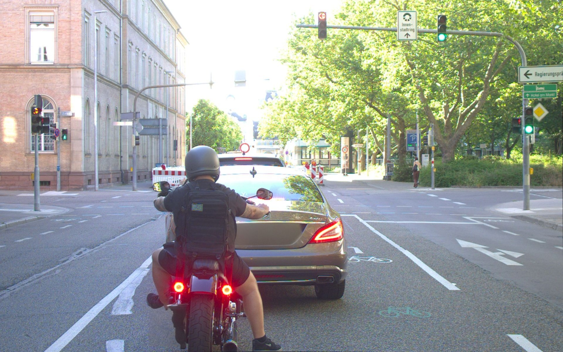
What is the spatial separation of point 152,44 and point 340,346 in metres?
62.2

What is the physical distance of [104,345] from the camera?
327 inches

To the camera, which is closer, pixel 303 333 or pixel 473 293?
pixel 303 333

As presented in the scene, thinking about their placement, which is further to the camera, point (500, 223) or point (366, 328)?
point (500, 223)

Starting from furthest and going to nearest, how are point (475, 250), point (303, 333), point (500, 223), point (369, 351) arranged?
point (500, 223) → point (475, 250) → point (303, 333) → point (369, 351)

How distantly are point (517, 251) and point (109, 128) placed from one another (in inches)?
1543

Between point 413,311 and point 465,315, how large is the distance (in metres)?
0.51

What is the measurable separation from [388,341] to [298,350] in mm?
871

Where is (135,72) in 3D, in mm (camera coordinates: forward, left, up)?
(60719, 8745, 5969)

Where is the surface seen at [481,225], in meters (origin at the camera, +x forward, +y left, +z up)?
(23.97, -4.82, -1.26)

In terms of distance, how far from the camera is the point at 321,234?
9.76 meters

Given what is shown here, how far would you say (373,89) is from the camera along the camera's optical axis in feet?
256

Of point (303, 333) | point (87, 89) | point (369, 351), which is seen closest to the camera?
point (369, 351)

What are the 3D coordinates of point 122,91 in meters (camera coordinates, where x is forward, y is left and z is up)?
(57.79, 9.05, 4.63)

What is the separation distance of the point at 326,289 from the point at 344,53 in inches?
2403

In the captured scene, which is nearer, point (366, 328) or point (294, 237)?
point (366, 328)

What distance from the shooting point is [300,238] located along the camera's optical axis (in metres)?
9.65

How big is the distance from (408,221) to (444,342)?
54.0 ft

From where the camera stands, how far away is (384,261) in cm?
1504

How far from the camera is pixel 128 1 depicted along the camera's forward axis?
59.8m

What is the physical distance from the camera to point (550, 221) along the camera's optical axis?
25.0m

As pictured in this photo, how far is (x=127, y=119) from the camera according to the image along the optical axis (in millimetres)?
59866

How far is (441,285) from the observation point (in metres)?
12.2
